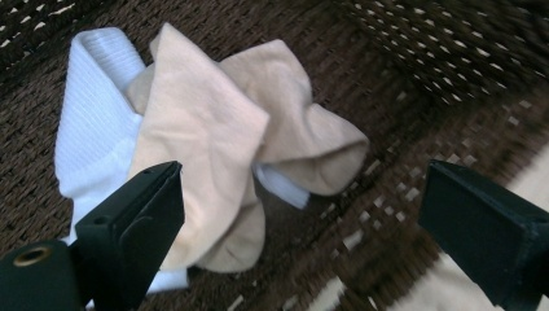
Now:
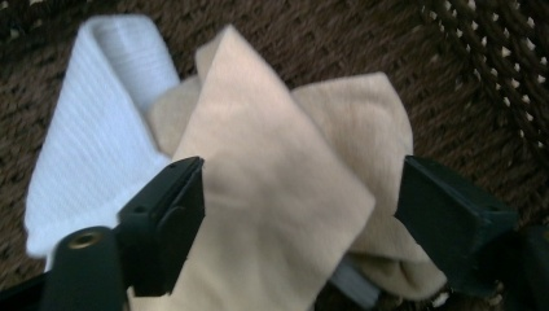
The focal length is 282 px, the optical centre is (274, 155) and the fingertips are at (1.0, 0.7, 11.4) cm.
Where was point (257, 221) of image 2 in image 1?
[204, 146]
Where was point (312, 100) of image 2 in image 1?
[236, 65]
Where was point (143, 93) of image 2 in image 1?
[121, 80]
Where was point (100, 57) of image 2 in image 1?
[88, 57]
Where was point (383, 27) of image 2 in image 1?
[291, 8]
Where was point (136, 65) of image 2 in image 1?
[114, 61]
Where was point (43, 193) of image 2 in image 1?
[64, 152]
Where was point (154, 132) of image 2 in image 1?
[132, 102]
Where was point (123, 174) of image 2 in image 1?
[114, 133]
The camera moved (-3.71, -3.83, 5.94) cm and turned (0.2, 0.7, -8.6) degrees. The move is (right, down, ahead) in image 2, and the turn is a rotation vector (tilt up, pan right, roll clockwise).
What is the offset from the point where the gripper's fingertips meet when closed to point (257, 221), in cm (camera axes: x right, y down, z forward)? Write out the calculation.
Match in image 1: (204, 146)
Lens distortion: small
Corrected for the turn = (204, 146) rotated by (-0.2, -0.7, 8.6) degrees = (202, 136)
Disparity in y = 136 - 221 = -85 px
Pixels from centre = 136 - 155 = -19 px
Depth = (focal length · move down - pixels from centre · move ahead) / disparity = (282 · (-3.83) - (-19) · 5.94) / (-85) = (-1080.06 - (-112.86)) / (-85) = -967.2 / (-85) = 11.4 cm
Right of the camera = (x - centre x) · depth / focal length = (257 - 274) · 11.4 / 282 = -0.7 cm
Down from the camera = (y - centre y) · depth / focal length = (221 - 155) · 11.4 / 282 = 2.7 cm
Offset = (right, down, depth) - fingertips = (-0.7, 2.7, 11.4) - (1.0, 0.7, 11.4) = (-1.7, 2.0, 0.0) cm
Between the fingers? no
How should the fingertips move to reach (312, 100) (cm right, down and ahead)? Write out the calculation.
Match in image 1: (236, 65)
Lens distortion: small
Corrected for the turn = (236, 65) rotated by (-0.2, -0.7, 8.6) degrees = (246, 61)
Disparity in x = 246 - 312 = -66 px
Pixels from centre = 246 - 274 = -28 px
Depth = (focal length · move right - pixels from centre · move ahead) / disparity = (282 · (-3.71) - (-28) · 5.94) / (-66) = (-1046.22 - (-166.32)) / (-66) = -879.9 / (-66) = 13.3 cm
Right of the camera = (x - centre x) · depth / focal length = (312 - 274) · 13.3 / 282 = 1.8 cm
Down from the camera = (y - centre y) · depth / focal length = (100 - 155) · 13.3 / 282 = -2.6 cm
Offset = (right, down, depth) - fingertips = (1.8, -2.6, 13.3) - (1.0, 0.7, 11.4) = (0.8, -3.3, 1.9) cm
Between the fingers? no
